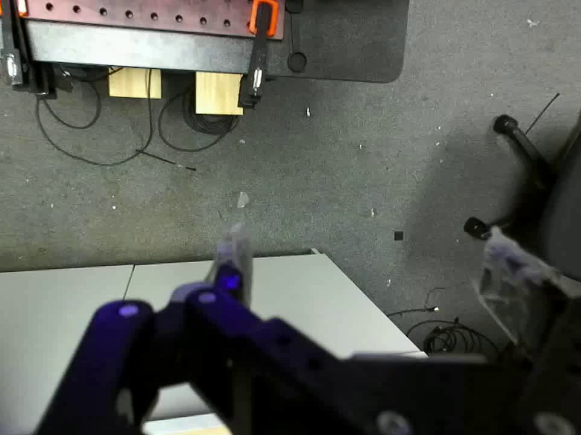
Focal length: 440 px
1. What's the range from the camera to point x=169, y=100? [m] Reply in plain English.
From the lens, point x=169, y=100 is about 1.57 meters away.
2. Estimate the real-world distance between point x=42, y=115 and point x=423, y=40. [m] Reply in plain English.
A straight line from point x=42, y=115 to point x=423, y=40 would be 1.41 meters long.
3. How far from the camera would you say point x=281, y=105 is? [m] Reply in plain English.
Along the camera's viewing axis, point x=281, y=105 is 1.67 meters out.
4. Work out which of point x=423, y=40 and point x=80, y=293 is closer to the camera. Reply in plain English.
Between point x=423, y=40 and point x=80, y=293, the lens is nearest to point x=80, y=293.
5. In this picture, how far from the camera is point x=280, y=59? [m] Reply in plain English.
Point x=280, y=59 is at a depth of 0.56 meters.
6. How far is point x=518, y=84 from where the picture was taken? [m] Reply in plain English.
From where the picture was taken, point x=518, y=84 is about 1.87 meters away.
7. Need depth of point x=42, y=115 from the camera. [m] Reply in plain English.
The estimated depth of point x=42, y=115 from the camera is 1.48 meters.
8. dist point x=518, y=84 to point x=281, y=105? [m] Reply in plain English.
A straight line from point x=518, y=84 to point x=281, y=105 would be 1.01 meters long.
